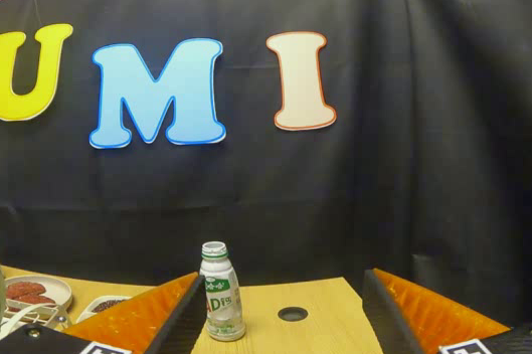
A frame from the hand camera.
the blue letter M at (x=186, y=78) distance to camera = 0.767 metres
